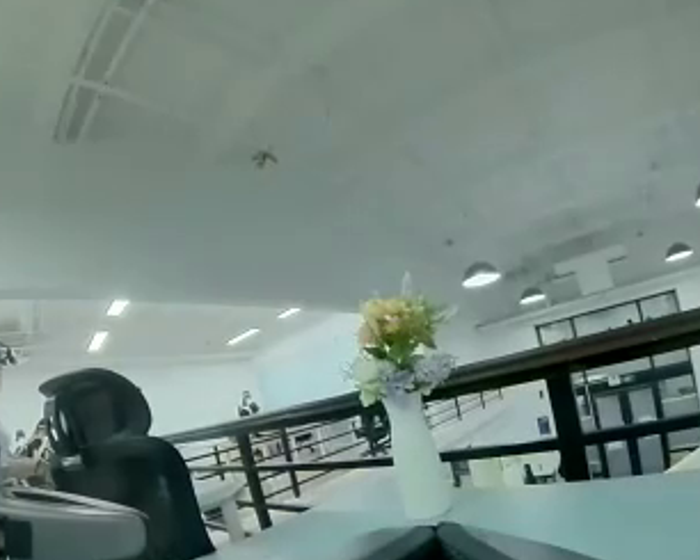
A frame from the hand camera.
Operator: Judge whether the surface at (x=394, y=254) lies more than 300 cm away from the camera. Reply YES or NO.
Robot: YES
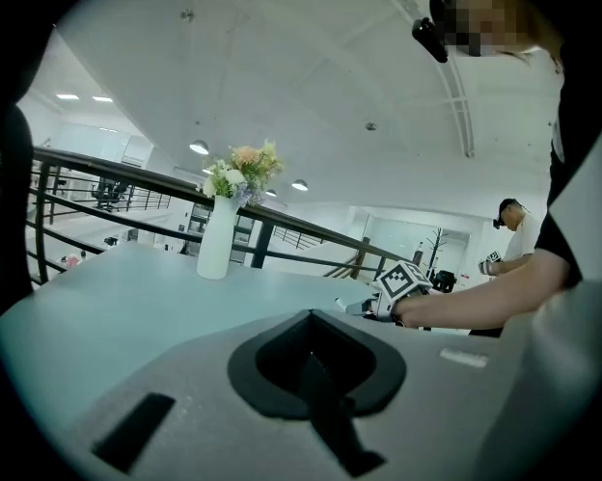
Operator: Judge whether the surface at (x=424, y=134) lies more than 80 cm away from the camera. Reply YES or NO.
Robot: YES
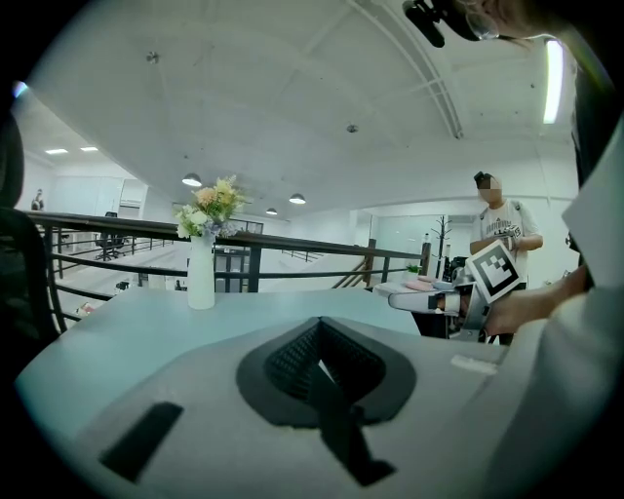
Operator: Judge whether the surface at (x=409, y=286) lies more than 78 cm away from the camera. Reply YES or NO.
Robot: YES
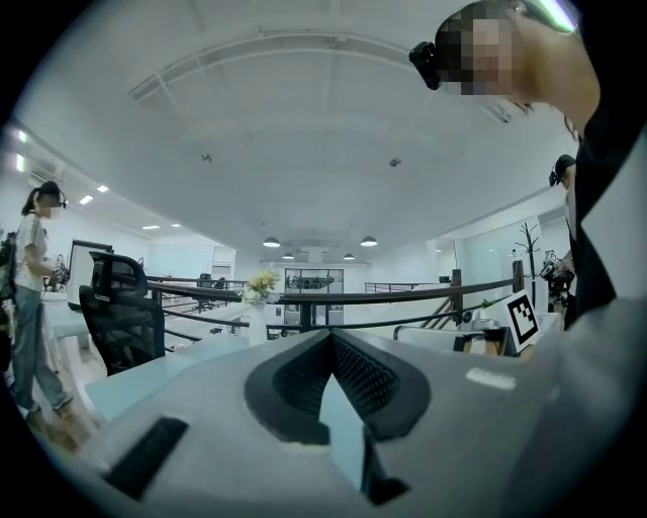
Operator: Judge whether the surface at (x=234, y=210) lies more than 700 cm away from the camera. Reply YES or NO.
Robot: NO
